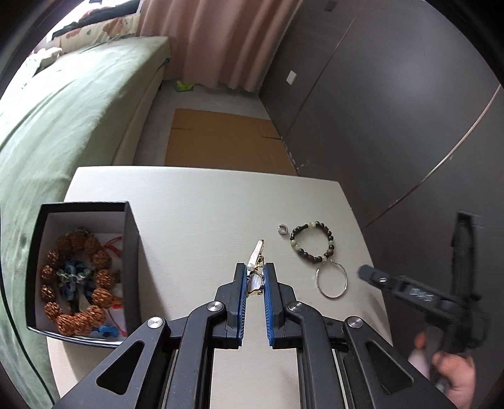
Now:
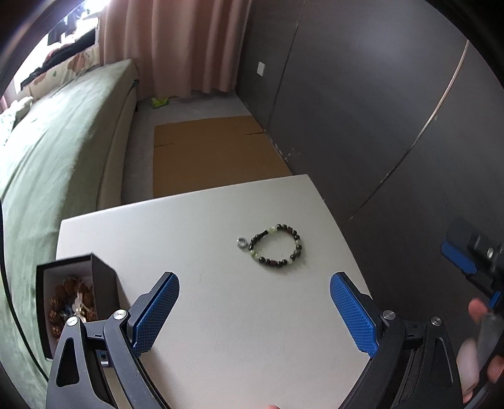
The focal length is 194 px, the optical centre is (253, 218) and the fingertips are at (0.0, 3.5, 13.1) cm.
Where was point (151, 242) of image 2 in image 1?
[186, 211]
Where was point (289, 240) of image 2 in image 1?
[324, 238]
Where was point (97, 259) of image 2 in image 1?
[130, 211]
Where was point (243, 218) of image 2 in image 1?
[278, 206]
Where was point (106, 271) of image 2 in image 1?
[134, 231]
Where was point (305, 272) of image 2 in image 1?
[335, 272]
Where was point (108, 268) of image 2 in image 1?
[136, 227]
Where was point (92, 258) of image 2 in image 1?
[126, 209]
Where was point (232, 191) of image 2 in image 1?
[269, 179]
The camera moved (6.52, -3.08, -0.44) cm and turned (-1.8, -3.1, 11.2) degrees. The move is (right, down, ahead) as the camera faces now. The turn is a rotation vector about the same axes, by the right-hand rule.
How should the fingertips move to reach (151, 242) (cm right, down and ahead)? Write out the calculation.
Match in image 1: (186, 211)
Lens distortion: too large to triangulate
Estimated depth: about 22.0 cm
Right of the camera: about -12.9 cm
Down from the camera: about 2.9 cm
From the fingertips = (right, down, depth) - fingertips = (-12.9, 2.9, 22.0) - (0.0, 3.5, 13.1) = (-12.9, -0.6, 8.9) cm
Is that point where the fingertips would close? no
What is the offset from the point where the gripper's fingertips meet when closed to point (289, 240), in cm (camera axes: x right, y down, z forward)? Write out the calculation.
Match in image 1: (324, 238)
Lens distortion: small
Without the rotation = (324, 238) rotated by (1.8, 3.1, -11.2) degrees = (338, 217)
Shift in x = 338 - 289 = 49 px
Pixels from centre = 338 - 253 = 85 px
Depth = (focal length * move right - pixels from centre * move ahead) / shift = (194 * 6.52 - 85 * (-0.44)) / 49 = (1264.88 - (-37.4)) / 49 = 1302.28 / 49 = 26.6 cm
Right of the camera = (x - centre x) * depth / focal length = (289 - 253) * 26.6 / 194 = 4.9 cm
Down from the camera = (y - centre y) * depth / focal length = (240 - 218) * 26.6 / 194 = 3.0 cm
From the fingertips = (right, down, depth) - fingertips = (4.9, 3.0, 26.6) - (0.0, 3.5, 13.1) = (4.9, -0.5, 13.5) cm
Is that point where the fingertips would close? no
